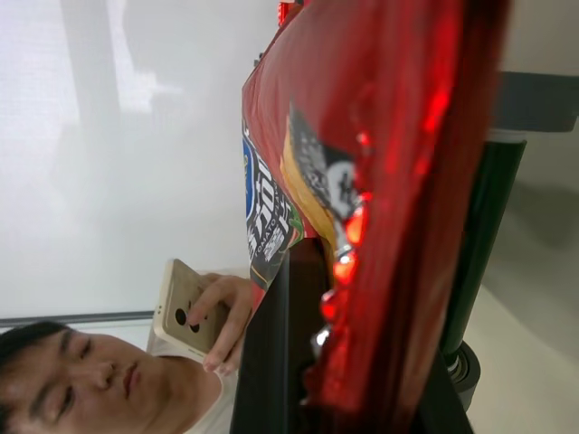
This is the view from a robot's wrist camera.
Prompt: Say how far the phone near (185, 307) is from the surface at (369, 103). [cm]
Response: The estimated distance from the surface at (369, 103) to the phone near (185, 307) is 31 cm.

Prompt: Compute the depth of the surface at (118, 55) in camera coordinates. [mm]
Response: The surface at (118, 55) has a depth from the camera of 771 mm.

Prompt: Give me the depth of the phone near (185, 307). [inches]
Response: From where the picture was taken, the phone near (185, 307) is about 13 in away.

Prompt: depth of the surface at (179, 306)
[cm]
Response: The surface at (179, 306) is at a depth of 33 cm.

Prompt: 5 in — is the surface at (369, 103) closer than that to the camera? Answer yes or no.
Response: Yes

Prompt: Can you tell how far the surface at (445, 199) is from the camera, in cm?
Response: The estimated depth of the surface at (445, 199) from the camera is 6 cm.

